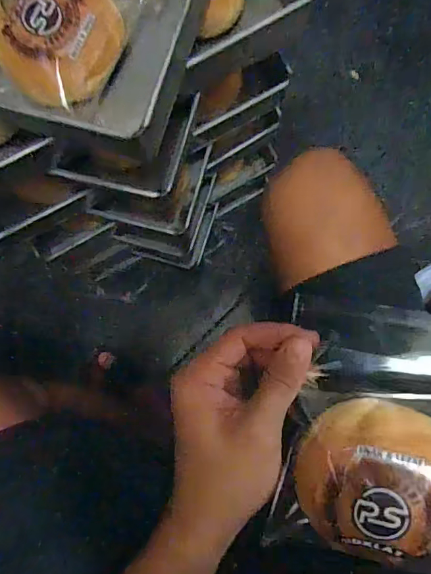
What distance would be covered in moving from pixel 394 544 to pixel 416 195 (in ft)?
1.392

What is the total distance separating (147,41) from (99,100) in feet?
0.230

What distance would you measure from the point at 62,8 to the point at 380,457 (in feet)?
1.274

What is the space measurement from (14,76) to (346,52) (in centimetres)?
36.7

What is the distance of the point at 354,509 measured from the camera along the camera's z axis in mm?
241

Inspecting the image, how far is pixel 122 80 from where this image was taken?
392 mm

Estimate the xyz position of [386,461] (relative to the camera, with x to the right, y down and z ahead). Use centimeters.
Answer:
(9.6, 9.8, 23.9)

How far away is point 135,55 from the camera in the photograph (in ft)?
1.285

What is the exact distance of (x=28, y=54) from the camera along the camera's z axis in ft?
1.164

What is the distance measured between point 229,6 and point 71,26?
0.179m

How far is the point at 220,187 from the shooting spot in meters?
0.796

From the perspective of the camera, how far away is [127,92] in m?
0.397

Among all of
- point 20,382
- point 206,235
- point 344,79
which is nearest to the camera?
point 344,79

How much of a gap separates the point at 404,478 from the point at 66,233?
545 mm

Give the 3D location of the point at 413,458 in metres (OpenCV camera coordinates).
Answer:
(0.111, 0.096, 0.237)

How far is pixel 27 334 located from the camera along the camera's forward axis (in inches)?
24.64

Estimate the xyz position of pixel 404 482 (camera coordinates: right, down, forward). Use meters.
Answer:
(0.105, 0.108, 0.235)

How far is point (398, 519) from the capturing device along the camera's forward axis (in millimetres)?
234

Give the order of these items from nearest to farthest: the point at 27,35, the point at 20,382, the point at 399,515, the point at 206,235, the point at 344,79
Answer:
1. the point at 399,515
2. the point at 27,35
3. the point at 344,79
4. the point at 20,382
5. the point at 206,235

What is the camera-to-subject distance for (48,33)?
34.9cm

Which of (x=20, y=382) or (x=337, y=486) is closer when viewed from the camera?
(x=337, y=486)

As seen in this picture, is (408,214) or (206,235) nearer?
(408,214)

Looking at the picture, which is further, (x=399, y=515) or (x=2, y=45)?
(x=2, y=45)
